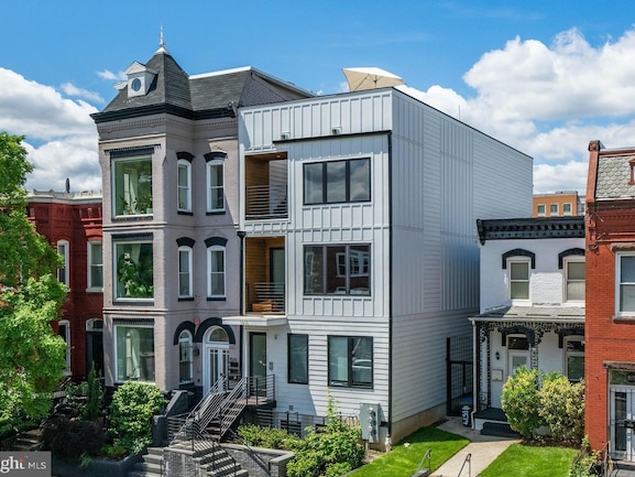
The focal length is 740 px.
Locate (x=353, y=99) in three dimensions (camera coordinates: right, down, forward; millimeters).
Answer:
(1256, -4796, 25425)

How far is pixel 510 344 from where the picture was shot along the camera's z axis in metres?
26.4

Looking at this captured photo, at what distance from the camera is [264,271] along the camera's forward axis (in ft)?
92.8

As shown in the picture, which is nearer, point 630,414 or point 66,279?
point 630,414

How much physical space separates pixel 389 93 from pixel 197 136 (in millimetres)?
8204

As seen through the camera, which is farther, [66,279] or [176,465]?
[66,279]

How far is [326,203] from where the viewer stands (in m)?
25.5

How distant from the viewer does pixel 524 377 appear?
23.1 m

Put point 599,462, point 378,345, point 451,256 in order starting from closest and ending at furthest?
point 599,462 < point 378,345 < point 451,256

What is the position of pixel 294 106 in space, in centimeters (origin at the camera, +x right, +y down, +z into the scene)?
(-83, -475, 2646)

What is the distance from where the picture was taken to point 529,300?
26.4 metres

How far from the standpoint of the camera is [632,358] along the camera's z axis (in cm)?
2071

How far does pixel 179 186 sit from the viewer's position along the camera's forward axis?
28.6 meters

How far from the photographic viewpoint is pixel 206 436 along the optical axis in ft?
80.7

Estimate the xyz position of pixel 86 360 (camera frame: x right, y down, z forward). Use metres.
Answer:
(-10.21, 5.40, 32.62)

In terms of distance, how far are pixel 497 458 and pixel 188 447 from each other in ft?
32.0

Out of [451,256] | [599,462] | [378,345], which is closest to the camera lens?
[599,462]

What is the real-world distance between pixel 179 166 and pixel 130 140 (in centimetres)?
220

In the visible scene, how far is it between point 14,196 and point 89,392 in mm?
7856

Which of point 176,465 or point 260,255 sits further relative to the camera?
point 260,255

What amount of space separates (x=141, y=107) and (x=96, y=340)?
1095cm

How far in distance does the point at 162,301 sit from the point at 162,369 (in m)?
2.55

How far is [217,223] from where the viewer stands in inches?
1116
